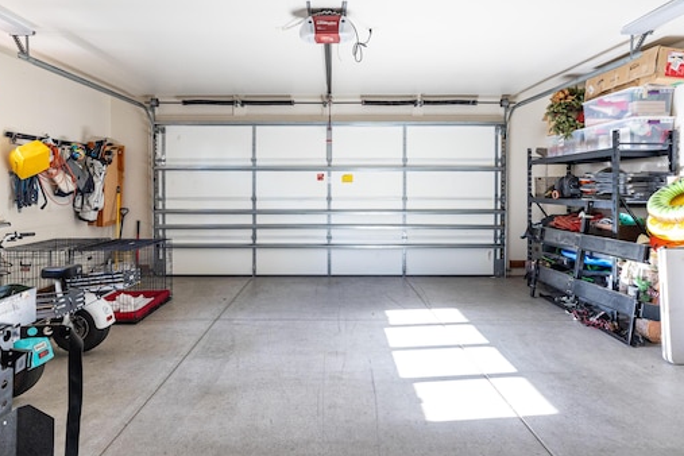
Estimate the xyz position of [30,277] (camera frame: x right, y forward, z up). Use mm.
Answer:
(-3387, 4155, -531)

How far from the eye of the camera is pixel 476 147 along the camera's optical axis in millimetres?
6064

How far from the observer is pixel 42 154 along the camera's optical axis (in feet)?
13.7

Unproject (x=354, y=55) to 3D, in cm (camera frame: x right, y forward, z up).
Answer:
(13, 415, 187)

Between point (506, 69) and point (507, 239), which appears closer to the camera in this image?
point (506, 69)

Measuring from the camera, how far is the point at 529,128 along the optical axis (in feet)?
19.9

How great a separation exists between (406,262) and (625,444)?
4133 millimetres

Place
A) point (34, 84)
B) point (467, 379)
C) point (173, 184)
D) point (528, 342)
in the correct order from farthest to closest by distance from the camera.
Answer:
point (173, 184)
point (34, 84)
point (528, 342)
point (467, 379)

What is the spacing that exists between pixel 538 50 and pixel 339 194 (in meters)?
3.21

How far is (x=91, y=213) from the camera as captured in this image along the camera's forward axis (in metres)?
5.19

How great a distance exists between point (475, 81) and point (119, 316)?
510cm

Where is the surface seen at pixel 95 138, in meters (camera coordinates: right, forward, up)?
(-3.61, 5.51, 1.31)

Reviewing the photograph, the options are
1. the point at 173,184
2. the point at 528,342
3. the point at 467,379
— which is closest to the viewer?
the point at 467,379

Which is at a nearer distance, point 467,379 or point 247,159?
point 467,379

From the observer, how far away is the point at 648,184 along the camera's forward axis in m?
3.99

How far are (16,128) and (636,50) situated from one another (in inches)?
253

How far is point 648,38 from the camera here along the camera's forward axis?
3789 mm

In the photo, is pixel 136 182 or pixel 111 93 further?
pixel 136 182

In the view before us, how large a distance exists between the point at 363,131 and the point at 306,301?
9.23 feet

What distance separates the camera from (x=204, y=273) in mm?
6132

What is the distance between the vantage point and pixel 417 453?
6.58 ft

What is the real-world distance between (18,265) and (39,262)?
186mm

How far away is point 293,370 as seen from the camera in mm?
2889
